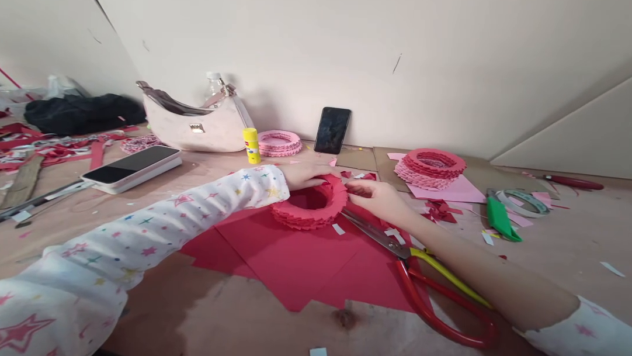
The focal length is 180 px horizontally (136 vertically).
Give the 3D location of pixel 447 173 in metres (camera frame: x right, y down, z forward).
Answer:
(0.268, -0.013, 0.391)

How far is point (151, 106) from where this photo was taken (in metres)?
0.382

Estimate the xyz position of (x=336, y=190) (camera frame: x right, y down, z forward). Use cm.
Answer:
(3.3, 2.6, 30.2)

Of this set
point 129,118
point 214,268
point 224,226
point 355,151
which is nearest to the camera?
point 214,268

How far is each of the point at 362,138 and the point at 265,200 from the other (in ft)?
1.426

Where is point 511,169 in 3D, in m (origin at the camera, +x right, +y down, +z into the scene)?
(0.565, -0.033, 0.559)

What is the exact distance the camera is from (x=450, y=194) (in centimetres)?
42.1

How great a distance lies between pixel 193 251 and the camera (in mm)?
252

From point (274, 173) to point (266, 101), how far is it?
38.4 cm

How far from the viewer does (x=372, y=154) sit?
55.0 centimetres

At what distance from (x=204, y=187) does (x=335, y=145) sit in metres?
0.378

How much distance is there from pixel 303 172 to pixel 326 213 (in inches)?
3.43

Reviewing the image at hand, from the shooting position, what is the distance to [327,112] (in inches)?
18.89

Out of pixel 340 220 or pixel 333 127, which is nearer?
pixel 340 220

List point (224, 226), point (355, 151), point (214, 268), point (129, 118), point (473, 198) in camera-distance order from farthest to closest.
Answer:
point (129, 118), point (355, 151), point (473, 198), point (224, 226), point (214, 268)

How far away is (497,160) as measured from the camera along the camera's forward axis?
565 millimetres

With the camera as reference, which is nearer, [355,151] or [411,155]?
[411,155]

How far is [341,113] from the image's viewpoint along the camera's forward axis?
1.575 feet

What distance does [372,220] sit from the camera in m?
0.335

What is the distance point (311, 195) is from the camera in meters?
0.365

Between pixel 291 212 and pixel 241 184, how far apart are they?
87 mm

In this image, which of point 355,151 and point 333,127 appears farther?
point 355,151

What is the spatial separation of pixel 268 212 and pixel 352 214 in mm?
146
